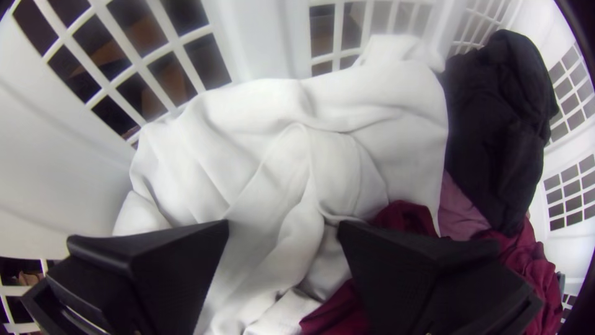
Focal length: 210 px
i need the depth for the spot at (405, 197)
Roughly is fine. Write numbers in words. ten centimetres
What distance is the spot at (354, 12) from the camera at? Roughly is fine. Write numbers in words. nine centimetres
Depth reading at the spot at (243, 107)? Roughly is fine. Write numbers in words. ten centimetres
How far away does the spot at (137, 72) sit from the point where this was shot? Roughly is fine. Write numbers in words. eight centimetres
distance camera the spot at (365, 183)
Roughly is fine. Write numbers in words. ten centimetres
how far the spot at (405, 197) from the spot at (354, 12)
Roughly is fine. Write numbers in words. eleven centimetres
